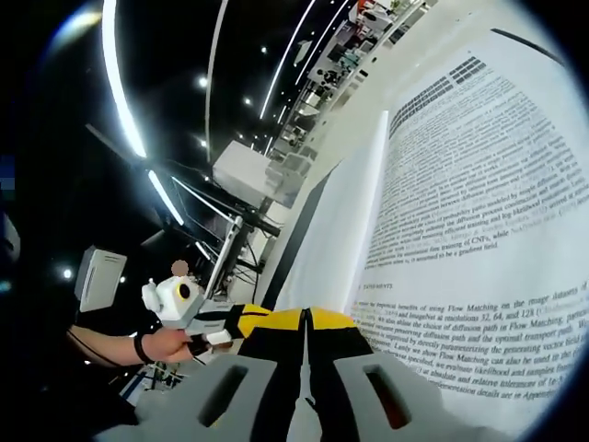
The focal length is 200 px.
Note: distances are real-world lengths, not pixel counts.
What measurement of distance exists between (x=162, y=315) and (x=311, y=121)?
484.6cm

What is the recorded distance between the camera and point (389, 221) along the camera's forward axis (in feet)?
0.440

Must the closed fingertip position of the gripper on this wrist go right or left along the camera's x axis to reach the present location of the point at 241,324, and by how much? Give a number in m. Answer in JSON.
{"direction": "left", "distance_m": 0.083}

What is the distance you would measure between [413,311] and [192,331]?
260 millimetres

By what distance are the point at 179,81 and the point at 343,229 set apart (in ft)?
10.973

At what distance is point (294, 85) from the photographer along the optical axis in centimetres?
424.6

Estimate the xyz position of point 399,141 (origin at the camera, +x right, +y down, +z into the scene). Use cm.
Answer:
(9.8, -8.4, 16.4)

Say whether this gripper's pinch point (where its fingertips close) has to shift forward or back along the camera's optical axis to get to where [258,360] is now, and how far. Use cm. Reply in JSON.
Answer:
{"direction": "back", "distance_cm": 6.9}

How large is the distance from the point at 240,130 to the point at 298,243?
5149 millimetres

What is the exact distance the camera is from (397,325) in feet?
0.268

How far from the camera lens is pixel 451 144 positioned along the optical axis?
0.309ft

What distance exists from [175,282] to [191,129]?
386.8 centimetres

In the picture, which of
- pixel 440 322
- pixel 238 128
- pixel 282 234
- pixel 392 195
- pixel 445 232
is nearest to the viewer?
pixel 440 322

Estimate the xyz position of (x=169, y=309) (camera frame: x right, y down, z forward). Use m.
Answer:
(-0.177, 0.113, 0.199)

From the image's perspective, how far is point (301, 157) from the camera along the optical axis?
120.98 inches

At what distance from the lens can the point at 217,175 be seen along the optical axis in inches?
175.02

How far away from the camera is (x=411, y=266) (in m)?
0.094

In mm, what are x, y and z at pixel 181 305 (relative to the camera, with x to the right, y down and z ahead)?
(-161, 107, 209)

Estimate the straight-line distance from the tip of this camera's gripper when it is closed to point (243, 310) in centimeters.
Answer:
16.9

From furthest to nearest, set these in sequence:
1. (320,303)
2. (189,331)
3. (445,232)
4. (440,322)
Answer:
(189,331)
(320,303)
(445,232)
(440,322)

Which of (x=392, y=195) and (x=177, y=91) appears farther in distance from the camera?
(x=177, y=91)

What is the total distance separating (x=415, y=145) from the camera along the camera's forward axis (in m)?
0.134

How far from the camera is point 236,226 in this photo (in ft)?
1.650

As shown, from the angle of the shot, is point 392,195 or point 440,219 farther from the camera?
point 392,195

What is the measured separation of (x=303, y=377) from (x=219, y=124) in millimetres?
4693

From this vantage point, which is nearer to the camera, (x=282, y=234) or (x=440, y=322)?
(x=440, y=322)

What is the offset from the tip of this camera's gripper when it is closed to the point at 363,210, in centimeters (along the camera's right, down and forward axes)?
(5.7, -7.6, 5.7)
